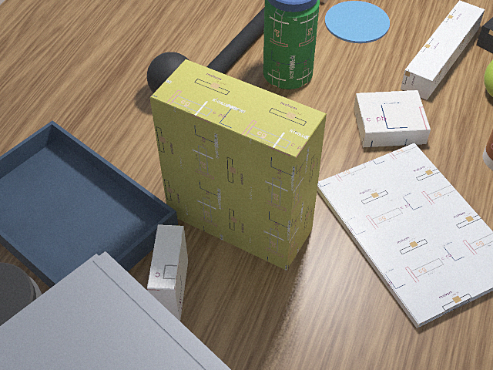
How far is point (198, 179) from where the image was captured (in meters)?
0.735

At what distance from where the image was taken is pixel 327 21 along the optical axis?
41.32 inches

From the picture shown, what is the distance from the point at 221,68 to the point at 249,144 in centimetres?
34.1

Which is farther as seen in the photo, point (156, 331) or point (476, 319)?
point (476, 319)

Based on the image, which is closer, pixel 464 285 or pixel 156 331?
pixel 156 331

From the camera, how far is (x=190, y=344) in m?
0.479

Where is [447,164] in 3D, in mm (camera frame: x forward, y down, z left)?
(874, -26, -257)

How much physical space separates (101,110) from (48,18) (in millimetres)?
228

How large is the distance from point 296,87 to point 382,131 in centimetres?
14.8

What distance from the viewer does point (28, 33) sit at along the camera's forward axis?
1041mm

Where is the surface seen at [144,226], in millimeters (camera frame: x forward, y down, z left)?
(811, 49, 121)

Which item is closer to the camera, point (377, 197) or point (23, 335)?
point (23, 335)

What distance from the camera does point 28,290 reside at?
0.625 meters

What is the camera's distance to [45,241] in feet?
2.616

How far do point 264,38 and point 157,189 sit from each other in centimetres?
25.3

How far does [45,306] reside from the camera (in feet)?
1.635

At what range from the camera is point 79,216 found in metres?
0.820

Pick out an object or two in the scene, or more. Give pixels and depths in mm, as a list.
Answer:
- box (391,119): 884 mm
